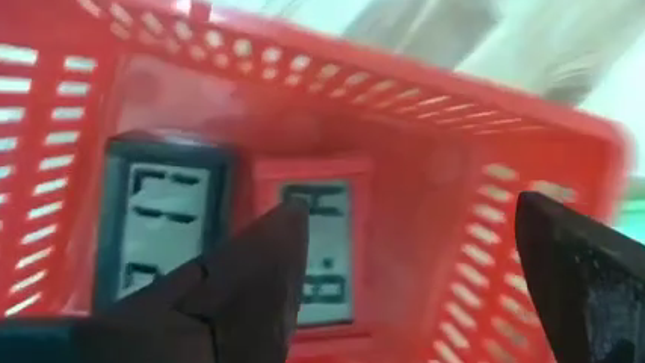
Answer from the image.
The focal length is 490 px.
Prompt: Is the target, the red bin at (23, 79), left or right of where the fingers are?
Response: Left!

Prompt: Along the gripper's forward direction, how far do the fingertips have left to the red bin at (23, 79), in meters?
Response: 0.01 m forward.

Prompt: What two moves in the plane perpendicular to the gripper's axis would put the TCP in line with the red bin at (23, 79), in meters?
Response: 0.09 m left; 0.03 m up.

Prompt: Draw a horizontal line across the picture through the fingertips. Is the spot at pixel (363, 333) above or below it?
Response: Below.

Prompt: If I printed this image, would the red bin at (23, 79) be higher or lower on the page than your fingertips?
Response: Higher.

